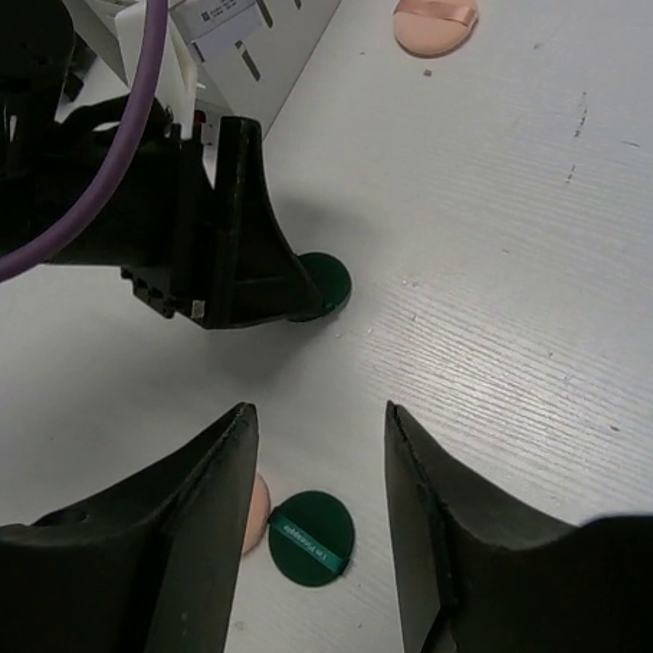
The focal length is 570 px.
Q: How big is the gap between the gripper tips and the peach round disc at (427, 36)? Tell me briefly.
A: The peach round disc at (427, 36) lies roughly 347 millimeters from the fingertips.
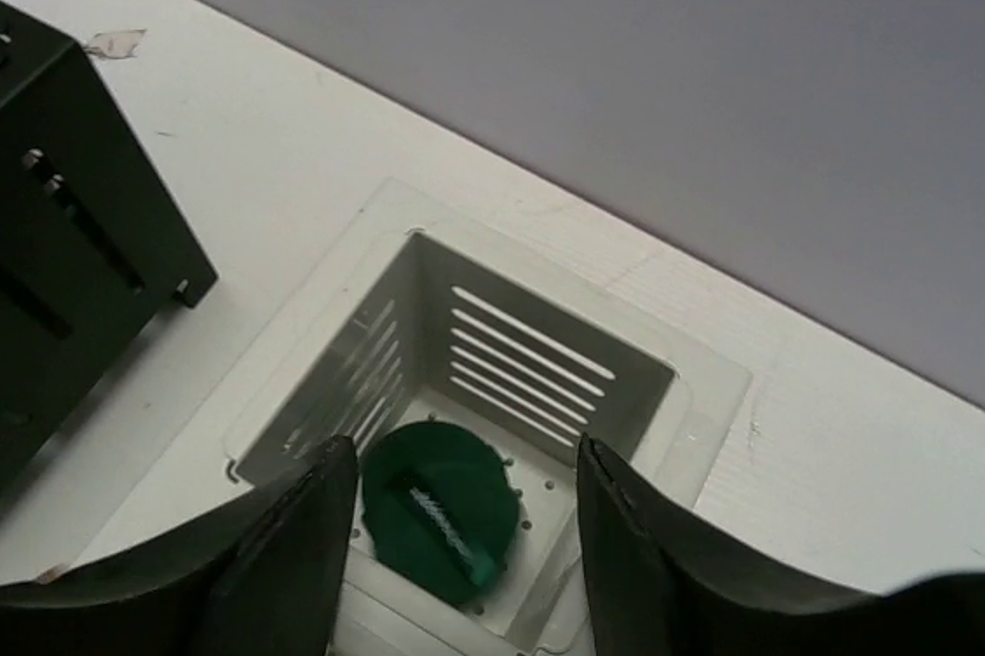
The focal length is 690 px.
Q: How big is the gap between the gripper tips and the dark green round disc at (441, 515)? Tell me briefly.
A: The dark green round disc at (441, 515) lies roughly 79 millimeters from the fingertips.
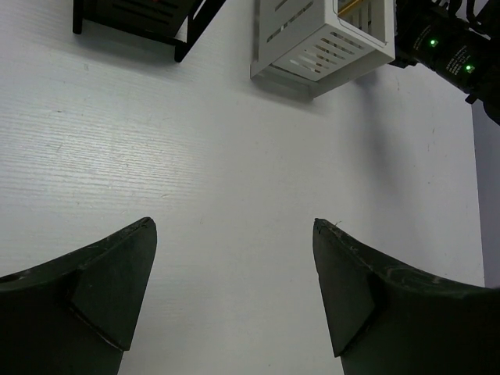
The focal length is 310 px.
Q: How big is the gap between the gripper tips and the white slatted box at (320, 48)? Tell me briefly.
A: The white slatted box at (320, 48) lies roughly 265 millimeters from the fingertips.
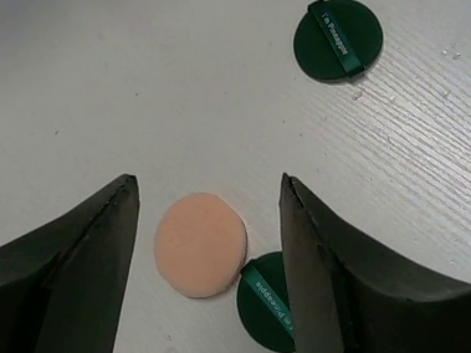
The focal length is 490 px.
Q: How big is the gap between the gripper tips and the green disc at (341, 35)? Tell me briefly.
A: The green disc at (341, 35) lies roughly 167 millimeters from the fingertips.
